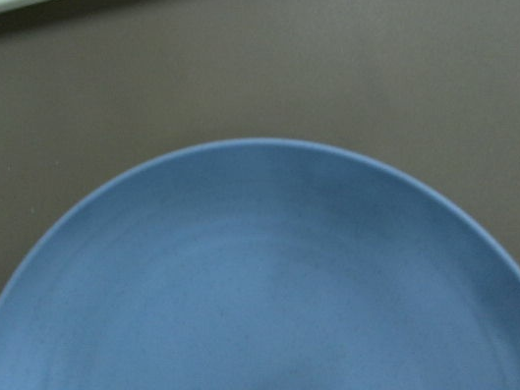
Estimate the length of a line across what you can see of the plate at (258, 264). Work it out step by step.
Actual size ≈ 19.0 cm
Opposite edges: (21, 264), (514, 264)
Apparent size = 514 − 21 = 493 px
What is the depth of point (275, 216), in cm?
19.4
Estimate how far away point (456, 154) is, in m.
0.20
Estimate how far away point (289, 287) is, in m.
0.19
